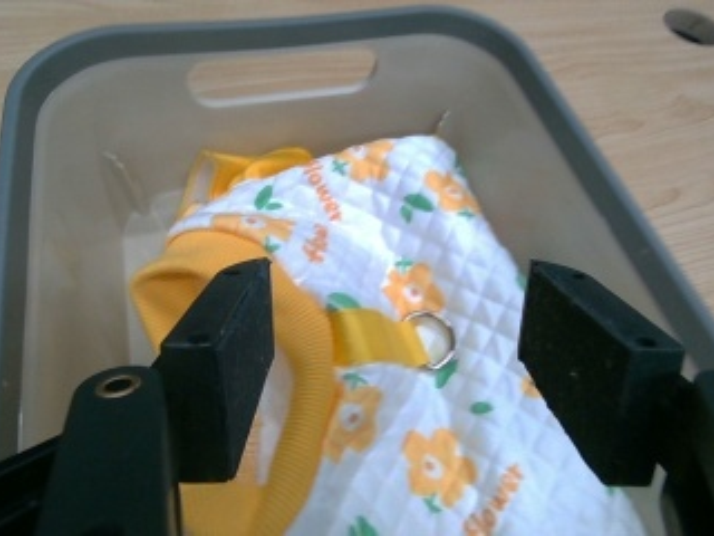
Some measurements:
[INFO] the grey bin at pixel x=14, y=224 camera distance: 13.8 cm
[INFO] nearer of pixel x=599, y=409 and pixel x=632, y=512: pixel x=599, y=409
[INFO] lens-to-garment at pixel x=404, y=369 distance: 17.9 cm
[INFO] farther from viewpoint pixel x=489, y=59 vs pixel x=592, y=242: pixel x=489, y=59
[INFO] more distant: pixel x=692, y=313 or pixel x=498, y=416: pixel x=498, y=416
